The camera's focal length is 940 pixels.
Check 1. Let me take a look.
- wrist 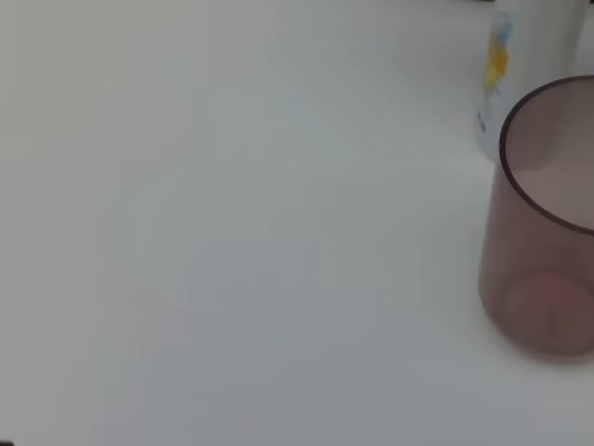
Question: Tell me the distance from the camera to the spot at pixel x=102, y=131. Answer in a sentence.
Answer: The range from the camera to the spot at pixel x=102, y=131 is 466 mm.

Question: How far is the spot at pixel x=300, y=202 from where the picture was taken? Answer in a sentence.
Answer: The distance between the lens and the spot at pixel x=300, y=202 is 434 mm.

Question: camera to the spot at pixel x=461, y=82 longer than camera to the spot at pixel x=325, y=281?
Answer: yep

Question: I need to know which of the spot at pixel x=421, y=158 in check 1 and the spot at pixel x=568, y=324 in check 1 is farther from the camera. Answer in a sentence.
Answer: Of the spot at pixel x=421, y=158 in check 1 and the spot at pixel x=568, y=324 in check 1, the more distant from the viewpoint is the spot at pixel x=421, y=158 in check 1.

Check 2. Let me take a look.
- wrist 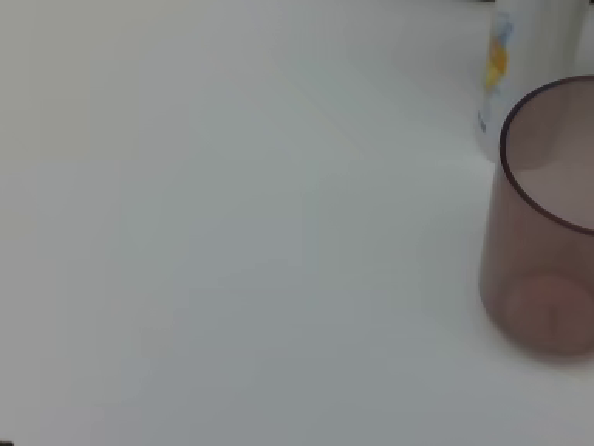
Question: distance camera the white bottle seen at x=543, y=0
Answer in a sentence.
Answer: The estimated depth of the white bottle seen at x=543, y=0 from the camera is 386 mm.

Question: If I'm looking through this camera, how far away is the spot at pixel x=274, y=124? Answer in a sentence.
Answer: The spot at pixel x=274, y=124 appears at a camera distance of 464 mm.

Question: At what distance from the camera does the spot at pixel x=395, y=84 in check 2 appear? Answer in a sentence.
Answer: The picture puts the spot at pixel x=395, y=84 in check 2 at a depth of 477 mm.

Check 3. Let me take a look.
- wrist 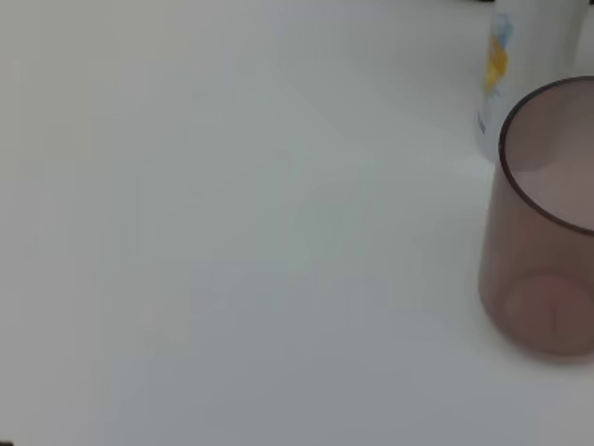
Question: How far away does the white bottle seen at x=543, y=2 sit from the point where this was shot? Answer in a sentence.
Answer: The camera is separated from the white bottle seen at x=543, y=2 by 349 mm.

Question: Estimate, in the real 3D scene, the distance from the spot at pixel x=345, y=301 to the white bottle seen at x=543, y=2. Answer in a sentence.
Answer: The actual distance between the spot at pixel x=345, y=301 and the white bottle seen at x=543, y=2 is close to 137 mm.

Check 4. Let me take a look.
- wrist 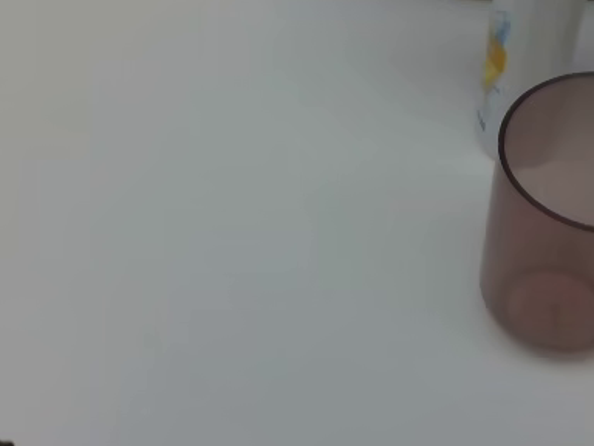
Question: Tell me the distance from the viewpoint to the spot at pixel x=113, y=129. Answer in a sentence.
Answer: The camera sees the spot at pixel x=113, y=129 at a depth of 441 mm.

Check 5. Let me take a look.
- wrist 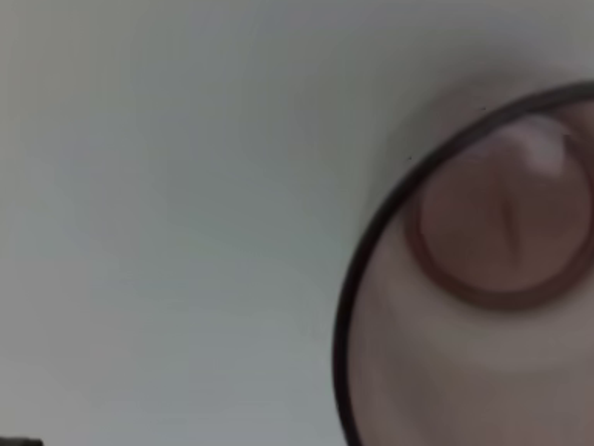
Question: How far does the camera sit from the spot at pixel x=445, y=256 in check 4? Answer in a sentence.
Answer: The range from the camera to the spot at pixel x=445, y=256 in check 4 is 392 mm.

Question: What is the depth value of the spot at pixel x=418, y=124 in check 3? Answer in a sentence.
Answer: Seen from the camera, the spot at pixel x=418, y=124 in check 3 lies at a depth of 437 mm.

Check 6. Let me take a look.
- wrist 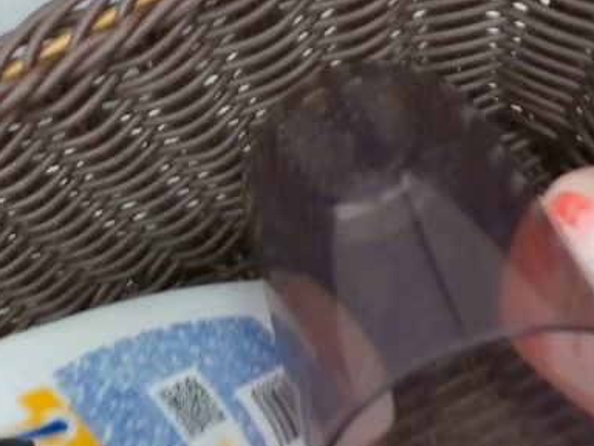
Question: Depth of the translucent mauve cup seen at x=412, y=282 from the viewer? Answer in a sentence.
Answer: Measured from the camera, the translucent mauve cup seen at x=412, y=282 is 180 mm away.

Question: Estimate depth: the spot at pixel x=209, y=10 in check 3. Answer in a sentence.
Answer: The spot at pixel x=209, y=10 in check 3 has a depth from the camera of 486 mm.

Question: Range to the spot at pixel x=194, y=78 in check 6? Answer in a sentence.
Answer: The range from the camera to the spot at pixel x=194, y=78 in check 6 is 215 mm.

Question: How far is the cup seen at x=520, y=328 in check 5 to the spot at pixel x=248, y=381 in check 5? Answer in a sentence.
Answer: The cup seen at x=520, y=328 in check 5 and the spot at pixel x=248, y=381 in check 5 sit about 62 mm from each other.

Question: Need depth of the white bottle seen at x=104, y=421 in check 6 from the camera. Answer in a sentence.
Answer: The distance from the camera to the white bottle seen at x=104, y=421 in check 6 is 179 mm.

